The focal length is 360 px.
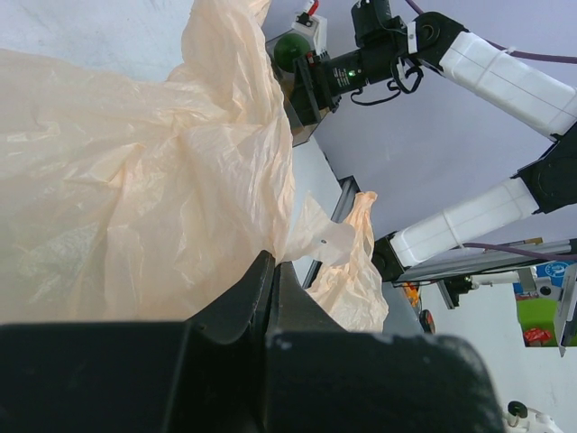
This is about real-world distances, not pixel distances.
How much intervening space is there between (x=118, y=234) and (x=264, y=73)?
0.549 ft

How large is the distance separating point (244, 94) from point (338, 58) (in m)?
0.413

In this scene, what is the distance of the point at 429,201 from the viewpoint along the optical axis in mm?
820

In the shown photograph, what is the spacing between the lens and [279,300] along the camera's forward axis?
92 millimetres

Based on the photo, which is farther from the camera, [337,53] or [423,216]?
[423,216]

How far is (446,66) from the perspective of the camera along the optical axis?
0.466 metres

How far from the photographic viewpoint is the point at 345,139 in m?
0.792

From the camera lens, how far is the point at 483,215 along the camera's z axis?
47.5 centimetres

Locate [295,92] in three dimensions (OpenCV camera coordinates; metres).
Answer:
(0.013, -0.198, 0.547)

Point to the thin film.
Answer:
[135, 180]

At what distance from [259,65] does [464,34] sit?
0.403 meters

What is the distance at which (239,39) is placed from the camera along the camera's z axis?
175 millimetres

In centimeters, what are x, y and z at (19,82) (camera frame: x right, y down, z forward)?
(-21.7, -11.2, 28.5)

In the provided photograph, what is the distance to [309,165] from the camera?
694mm

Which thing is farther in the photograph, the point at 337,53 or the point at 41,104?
the point at 337,53

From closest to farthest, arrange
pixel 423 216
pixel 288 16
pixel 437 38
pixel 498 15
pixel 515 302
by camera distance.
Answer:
pixel 437 38 → pixel 498 15 → pixel 288 16 → pixel 423 216 → pixel 515 302

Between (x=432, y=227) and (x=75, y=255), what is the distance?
17.60 inches

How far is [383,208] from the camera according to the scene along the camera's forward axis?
2.853 feet
